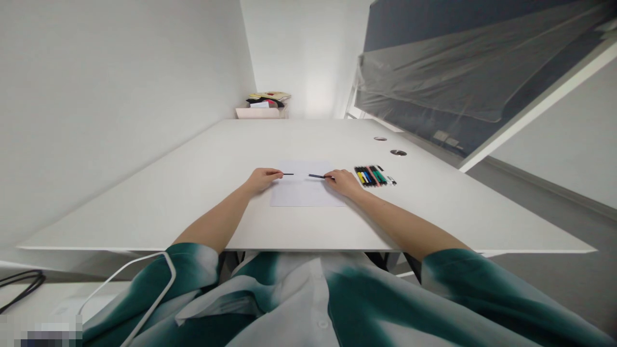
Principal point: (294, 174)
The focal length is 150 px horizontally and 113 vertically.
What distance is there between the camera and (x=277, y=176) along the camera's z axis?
1.490 ft

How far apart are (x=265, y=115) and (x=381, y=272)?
64.91 inches

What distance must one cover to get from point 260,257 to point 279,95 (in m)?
2.19

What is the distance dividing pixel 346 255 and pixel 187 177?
23.43 inches

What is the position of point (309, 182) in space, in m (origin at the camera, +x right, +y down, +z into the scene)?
(0.049, 0.037, 0.505)

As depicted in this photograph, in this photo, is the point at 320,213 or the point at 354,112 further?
the point at 354,112

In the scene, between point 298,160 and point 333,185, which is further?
point 298,160

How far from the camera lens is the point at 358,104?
1.80 m

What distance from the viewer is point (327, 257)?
35.7cm

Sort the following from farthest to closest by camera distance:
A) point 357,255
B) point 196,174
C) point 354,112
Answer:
1. point 354,112
2. point 196,174
3. point 357,255

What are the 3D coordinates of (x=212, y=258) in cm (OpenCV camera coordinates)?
(-14.8, 20.1, 26.9)

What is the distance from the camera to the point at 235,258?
1.658 feet

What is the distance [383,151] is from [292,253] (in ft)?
2.28

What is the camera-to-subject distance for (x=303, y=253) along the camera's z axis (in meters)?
0.36

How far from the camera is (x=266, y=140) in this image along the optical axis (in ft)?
2.78

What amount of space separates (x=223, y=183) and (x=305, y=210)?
0.30 m

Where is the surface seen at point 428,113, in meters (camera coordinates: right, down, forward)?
(0.688, -0.422, 0.775)

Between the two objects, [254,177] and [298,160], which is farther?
[298,160]

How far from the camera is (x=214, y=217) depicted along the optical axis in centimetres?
30.9

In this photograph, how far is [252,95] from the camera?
5.884 ft

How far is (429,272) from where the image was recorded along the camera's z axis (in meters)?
0.24

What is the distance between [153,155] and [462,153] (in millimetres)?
1394

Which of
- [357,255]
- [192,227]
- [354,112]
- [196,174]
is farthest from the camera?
[354,112]
